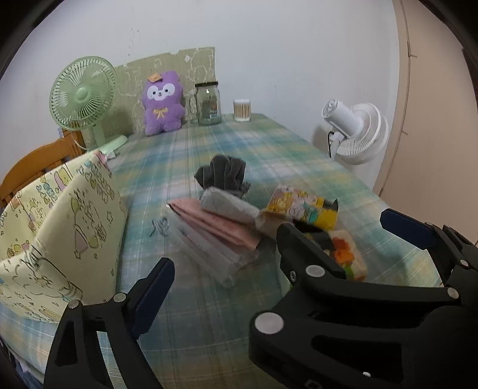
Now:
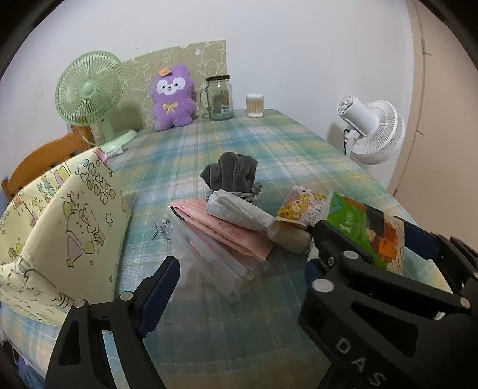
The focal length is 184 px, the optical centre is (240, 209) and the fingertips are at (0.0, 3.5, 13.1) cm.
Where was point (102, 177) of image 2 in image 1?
[103, 178]
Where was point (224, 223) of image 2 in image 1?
[216, 217]
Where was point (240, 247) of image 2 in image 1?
[232, 238]
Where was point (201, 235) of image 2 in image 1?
[197, 228]
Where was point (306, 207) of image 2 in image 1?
[291, 203]
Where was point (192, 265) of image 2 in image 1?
[189, 257]
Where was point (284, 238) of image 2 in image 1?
[270, 228]
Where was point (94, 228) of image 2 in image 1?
[97, 224]
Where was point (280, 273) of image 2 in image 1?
[269, 261]
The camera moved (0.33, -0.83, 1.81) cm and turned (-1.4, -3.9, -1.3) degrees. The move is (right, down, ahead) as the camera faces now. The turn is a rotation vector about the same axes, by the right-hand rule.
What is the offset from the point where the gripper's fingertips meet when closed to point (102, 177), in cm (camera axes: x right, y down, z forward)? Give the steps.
Same point in image 1: (103, 178)
Lens distortion: significant, but it mostly cancels in the depth
With the camera's turn undone = (103, 178) rotated by (1.4, 3.9, 1.3) degrees = (122, 172)
Parallax in x = 122 − 102 = 20 px
Pixels from centre = 122 − 240 = -118 px
Depth = (focal length × move right − pixels from centre × move ahead) ÷ parallax = (184 × 0.33 − (-118) × 1.81) ÷ 20 = (60.72 − (-213.58)) ÷ 20 = 274.3 ÷ 20 = 13.7 cm
Right of the camera ≈ -13.2 cm
Down from the camera ≈ -3.0 cm
Offset = (right, down, depth) − fingertips = (-13.2, -3.0, 13.7) − (0.0, 3.5, 13.1) = (-13.2, -6.5, 0.6) cm
If I closed now, would that point be between the fingertips? no
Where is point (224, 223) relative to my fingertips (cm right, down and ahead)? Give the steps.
Same point in image 1: (216, 217)
Lens distortion: small
With the camera's turn undone = (216, 217) rotated by (1.4, 3.9, 1.3) degrees = (229, 212)
Parallax in y = 212 − 223 = -11 px
Pixels from centre = 212 − 209 = 3 px
Depth = (focal length × move down − pixels from centre × move ahead) ÷ parallax = (184 × (-0.83) − 3 × 1.81) ÷ (-11) = (-152.72 − 5.43) ÷ (-11) = -158.15 ÷ (-11) = 14.4 cm
Right of the camera = (x − centre x) × depth ÷ focal length = (224 − 240) × 14.4 ÷ 184 = -1.3 cm
Down from the camera = (y − centre y) × depth ÷ focal length = (223 − 209) × 14.4 ÷ 184 = 1.1 cm
Offset = (right, down, depth) − fingertips = (-1.3, 1.1, 14.4) − (0.0, 3.5, 13.1) = (-1.3, -2.4, 1.3) cm
If I closed now, would that point be between the fingertips? no
